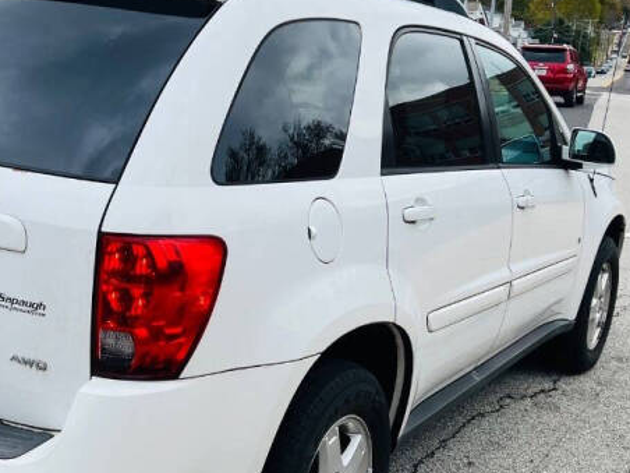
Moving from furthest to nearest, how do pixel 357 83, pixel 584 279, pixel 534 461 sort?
pixel 584 279, pixel 534 461, pixel 357 83

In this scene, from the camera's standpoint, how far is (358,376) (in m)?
2.82

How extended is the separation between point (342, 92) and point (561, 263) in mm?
2040

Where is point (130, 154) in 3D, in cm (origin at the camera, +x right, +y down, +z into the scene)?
(-42, -19, 228)

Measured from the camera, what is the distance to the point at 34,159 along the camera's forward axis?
2320mm

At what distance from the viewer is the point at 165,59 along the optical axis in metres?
2.44

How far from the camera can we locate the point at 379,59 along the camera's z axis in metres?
3.14

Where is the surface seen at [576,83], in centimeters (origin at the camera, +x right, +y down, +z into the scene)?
(823, -487, 3282)

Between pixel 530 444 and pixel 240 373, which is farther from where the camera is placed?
pixel 530 444

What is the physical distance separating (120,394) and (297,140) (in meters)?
0.86

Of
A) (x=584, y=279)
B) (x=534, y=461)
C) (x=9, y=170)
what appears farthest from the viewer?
(x=584, y=279)

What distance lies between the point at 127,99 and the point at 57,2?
447mm

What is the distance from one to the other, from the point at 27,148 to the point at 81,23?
406 mm

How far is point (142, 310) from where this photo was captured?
2.23m

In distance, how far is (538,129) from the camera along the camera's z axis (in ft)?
14.8

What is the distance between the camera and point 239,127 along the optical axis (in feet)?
8.19

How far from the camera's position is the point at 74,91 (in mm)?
2424

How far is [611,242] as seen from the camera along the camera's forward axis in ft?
17.9

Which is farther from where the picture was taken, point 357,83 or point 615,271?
point 615,271

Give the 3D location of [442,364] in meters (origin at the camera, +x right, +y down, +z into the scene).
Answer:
(0.43, 0.44, 3.52)

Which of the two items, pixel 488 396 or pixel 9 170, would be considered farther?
pixel 488 396

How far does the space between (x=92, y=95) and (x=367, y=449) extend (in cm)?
135

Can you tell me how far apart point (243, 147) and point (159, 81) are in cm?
26
